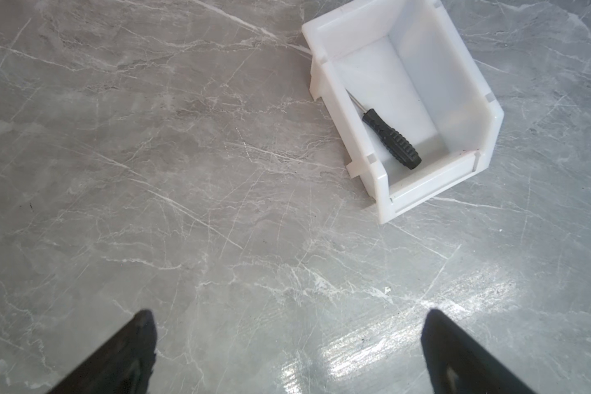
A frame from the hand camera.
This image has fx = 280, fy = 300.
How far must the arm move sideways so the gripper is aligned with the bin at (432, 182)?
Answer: right: 12.9 centimetres
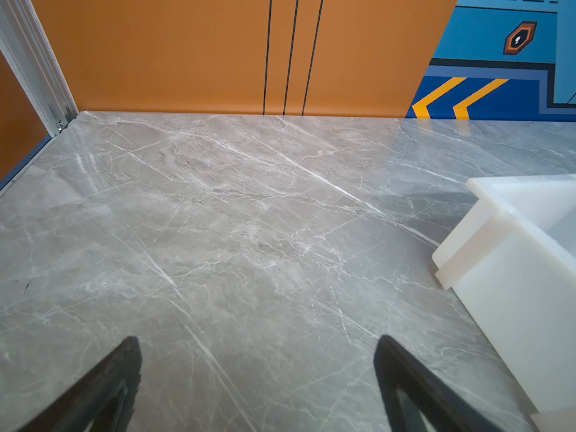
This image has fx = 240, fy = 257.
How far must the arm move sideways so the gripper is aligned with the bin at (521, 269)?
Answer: right: 15.6 centimetres
